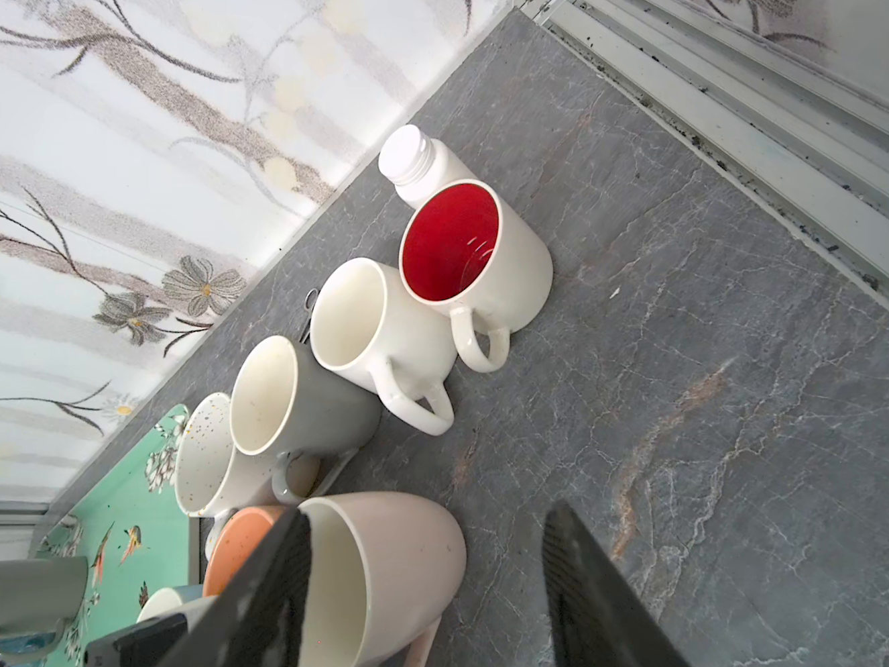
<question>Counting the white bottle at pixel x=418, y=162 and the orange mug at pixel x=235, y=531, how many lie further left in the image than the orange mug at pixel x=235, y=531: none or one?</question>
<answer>None</answer>
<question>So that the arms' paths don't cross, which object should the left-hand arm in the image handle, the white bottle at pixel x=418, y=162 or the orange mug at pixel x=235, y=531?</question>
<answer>The orange mug</answer>
